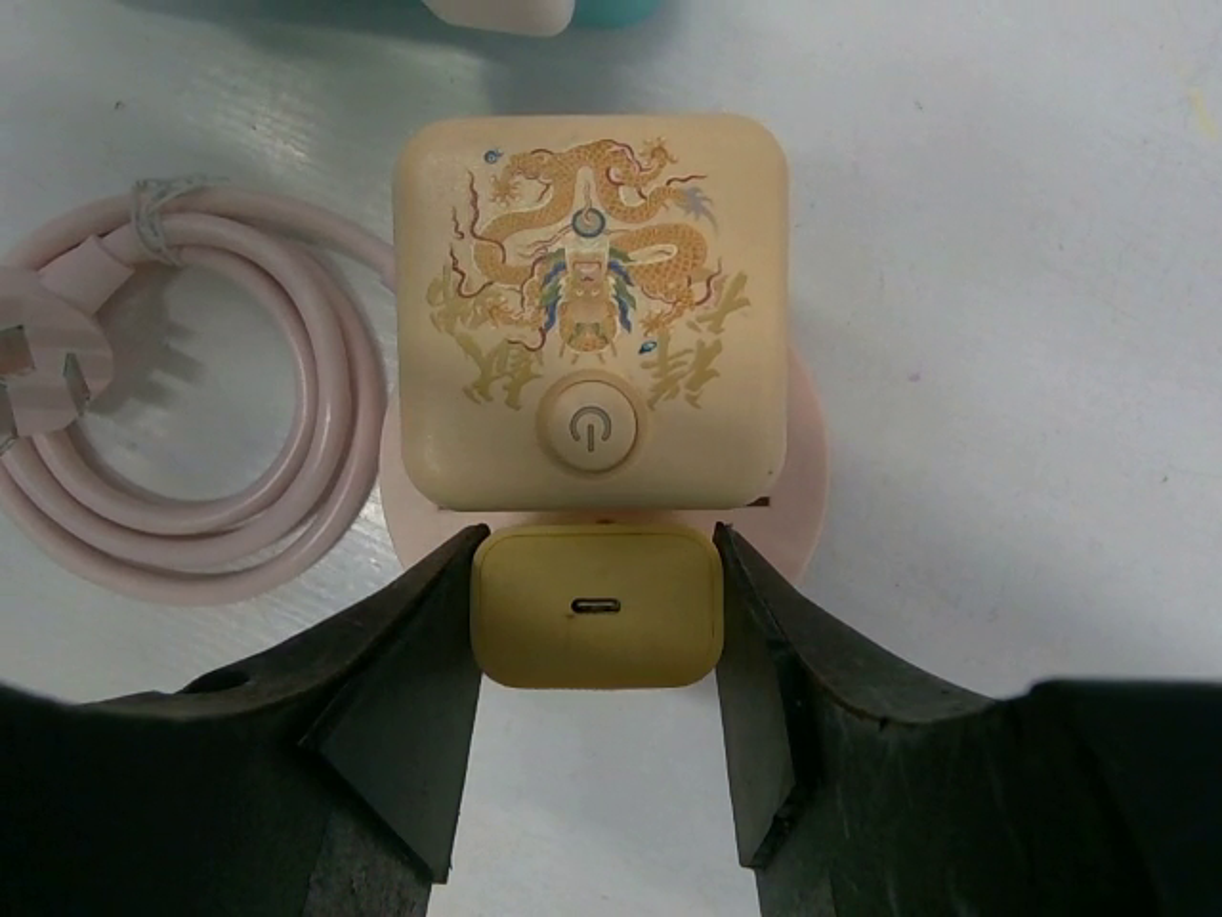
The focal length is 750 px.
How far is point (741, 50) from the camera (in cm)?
18.1
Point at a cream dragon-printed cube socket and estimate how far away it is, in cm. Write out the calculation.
Pixel: (596, 262)
Opposite edges: (590, 118), (593, 508)
Span in the image = sqrt((593 - 590)^2 + (508 - 118)^2) = 390 px
True span ≈ 5.4 cm
Distance = focal length * true span / span in the image = 750 * 5.4 / 390 = 10.4 cm
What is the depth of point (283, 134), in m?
0.183
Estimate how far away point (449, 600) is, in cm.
11.3
